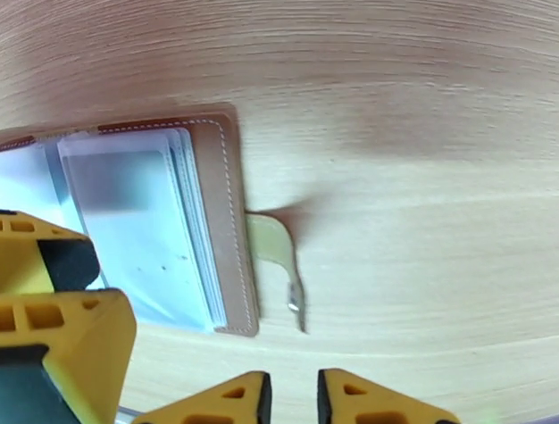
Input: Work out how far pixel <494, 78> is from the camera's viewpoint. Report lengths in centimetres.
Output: Somewhere near 11 cm.
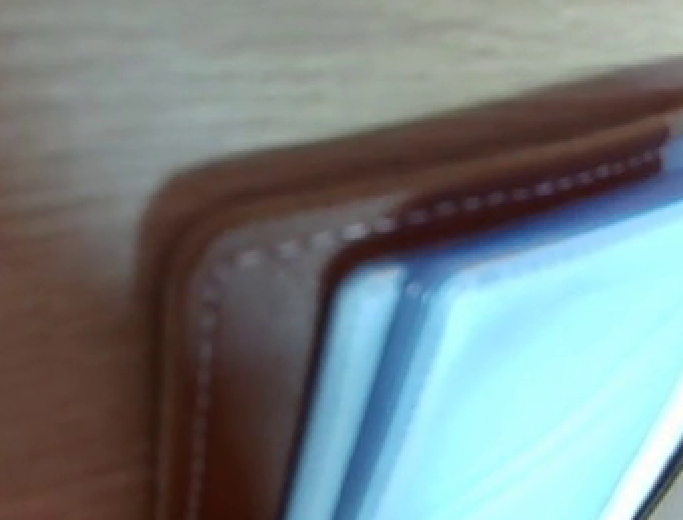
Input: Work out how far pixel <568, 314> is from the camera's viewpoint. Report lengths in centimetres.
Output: Somewhere near 8 cm.
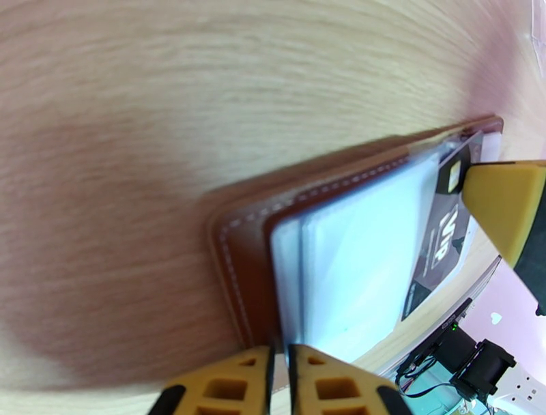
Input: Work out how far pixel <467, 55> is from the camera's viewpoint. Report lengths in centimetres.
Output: Somewhere near 7 cm.
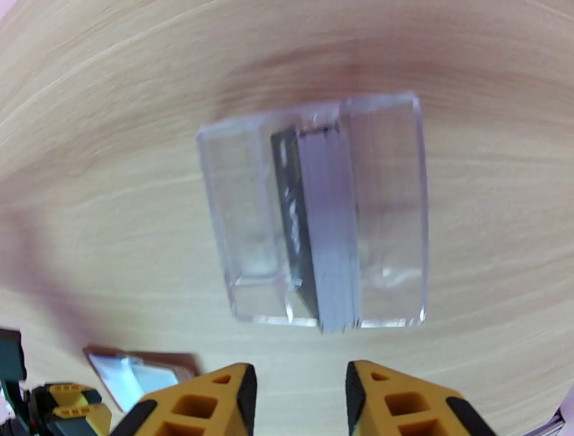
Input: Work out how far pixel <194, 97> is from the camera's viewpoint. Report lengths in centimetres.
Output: Somewhere near 17 cm.
